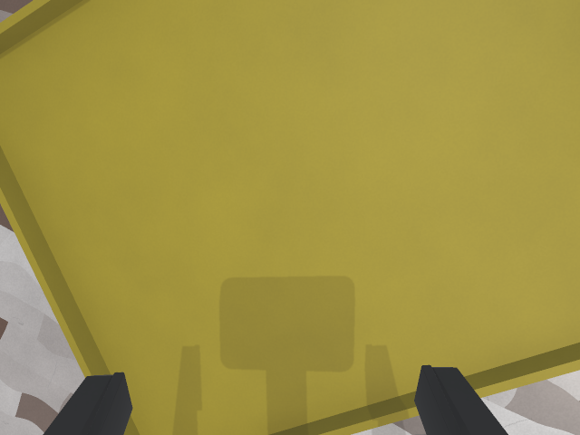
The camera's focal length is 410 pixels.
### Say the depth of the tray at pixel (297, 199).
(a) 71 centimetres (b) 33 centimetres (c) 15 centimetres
(c)

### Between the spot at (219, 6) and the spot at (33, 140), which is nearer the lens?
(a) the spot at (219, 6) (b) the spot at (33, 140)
(a)

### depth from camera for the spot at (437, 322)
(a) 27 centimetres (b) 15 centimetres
(b)

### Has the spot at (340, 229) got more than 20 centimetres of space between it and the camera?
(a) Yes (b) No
(b)

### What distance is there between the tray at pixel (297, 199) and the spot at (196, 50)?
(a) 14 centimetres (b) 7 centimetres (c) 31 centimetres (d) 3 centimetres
(b)

